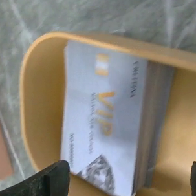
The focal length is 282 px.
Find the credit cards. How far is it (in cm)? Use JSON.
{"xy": [110, 125], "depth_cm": 15.9}
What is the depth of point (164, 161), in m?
0.182
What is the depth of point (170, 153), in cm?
17.8
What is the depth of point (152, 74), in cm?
14.2
